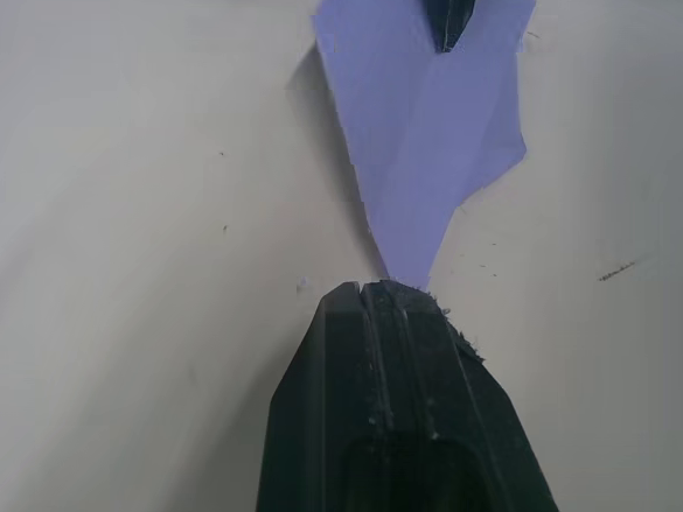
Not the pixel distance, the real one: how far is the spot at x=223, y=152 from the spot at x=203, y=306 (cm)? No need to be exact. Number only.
6
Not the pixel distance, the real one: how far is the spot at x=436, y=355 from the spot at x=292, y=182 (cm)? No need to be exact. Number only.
11
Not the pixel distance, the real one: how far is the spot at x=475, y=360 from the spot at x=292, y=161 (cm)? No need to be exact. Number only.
11
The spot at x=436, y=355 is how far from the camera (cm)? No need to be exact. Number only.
6
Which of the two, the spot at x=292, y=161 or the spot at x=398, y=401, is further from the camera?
spot at x=292, y=161
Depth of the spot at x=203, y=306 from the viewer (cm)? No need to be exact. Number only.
14
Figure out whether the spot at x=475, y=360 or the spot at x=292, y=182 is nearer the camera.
spot at x=475, y=360
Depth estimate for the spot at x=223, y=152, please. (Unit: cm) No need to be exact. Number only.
16
